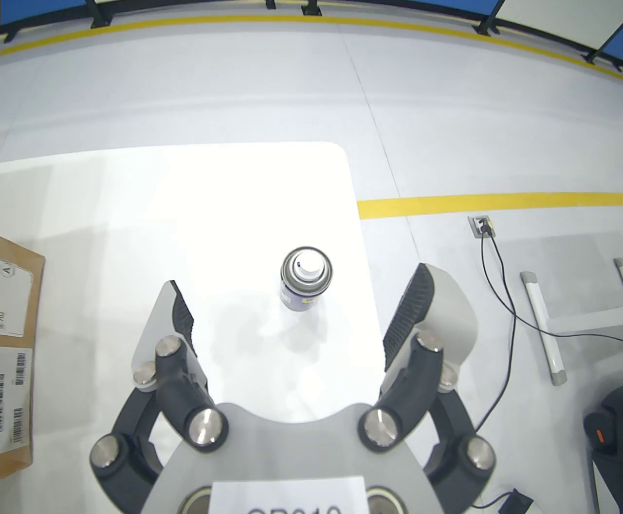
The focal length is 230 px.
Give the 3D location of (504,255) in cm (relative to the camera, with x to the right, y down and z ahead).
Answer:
(94.4, -0.9, 105.0)

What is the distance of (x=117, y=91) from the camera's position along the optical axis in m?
1.25

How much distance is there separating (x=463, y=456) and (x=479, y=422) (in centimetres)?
106.1

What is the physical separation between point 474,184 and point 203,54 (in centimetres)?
178.5

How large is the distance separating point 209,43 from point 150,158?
67.96 inches

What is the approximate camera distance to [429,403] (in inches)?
2.63

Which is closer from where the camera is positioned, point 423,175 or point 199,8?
point 423,175

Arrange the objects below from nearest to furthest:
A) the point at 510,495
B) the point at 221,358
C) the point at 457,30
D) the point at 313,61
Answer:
the point at 221,358 → the point at 510,495 → the point at 313,61 → the point at 457,30

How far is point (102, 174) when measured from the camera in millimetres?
319

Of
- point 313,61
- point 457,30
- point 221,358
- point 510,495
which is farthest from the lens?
point 457,30

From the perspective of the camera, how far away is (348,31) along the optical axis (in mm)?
1598

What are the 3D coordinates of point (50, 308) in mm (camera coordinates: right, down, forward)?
(-294, 58, 262)

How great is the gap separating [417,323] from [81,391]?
13.31 inches

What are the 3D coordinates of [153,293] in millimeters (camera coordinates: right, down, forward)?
(-175, 42, 275)

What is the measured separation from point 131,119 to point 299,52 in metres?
1.11

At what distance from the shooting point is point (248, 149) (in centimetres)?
34.7

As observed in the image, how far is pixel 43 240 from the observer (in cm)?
28.5

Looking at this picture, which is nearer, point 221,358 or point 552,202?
point 221,358

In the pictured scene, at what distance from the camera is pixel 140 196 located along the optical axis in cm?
31.2

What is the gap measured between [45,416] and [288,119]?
1378 mm

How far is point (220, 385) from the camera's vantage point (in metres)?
0.25

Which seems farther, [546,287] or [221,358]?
[546,287]

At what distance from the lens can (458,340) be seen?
8.0 centimetres
